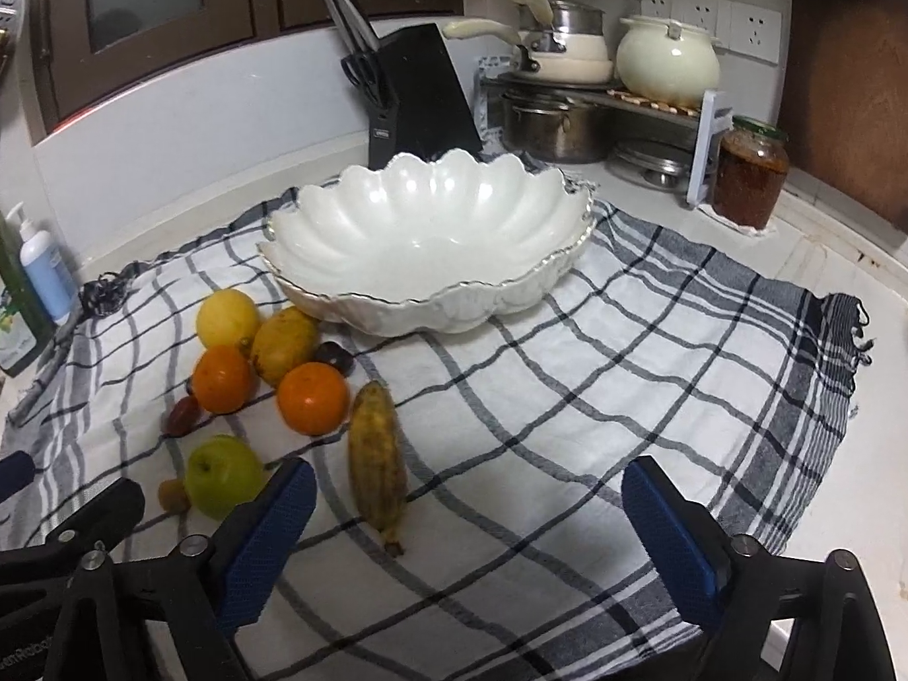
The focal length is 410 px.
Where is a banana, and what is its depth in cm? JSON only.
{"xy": [376, 469], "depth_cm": 19.8}
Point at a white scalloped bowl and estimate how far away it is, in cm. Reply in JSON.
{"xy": [449, 243], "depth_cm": 40.3}
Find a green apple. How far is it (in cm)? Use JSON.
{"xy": [225, 473], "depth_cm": 17.6}
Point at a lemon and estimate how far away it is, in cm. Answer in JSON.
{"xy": [229, 318], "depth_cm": 26.6}
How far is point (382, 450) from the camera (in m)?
0.21
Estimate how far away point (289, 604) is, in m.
0.16
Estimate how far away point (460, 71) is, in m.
0.57
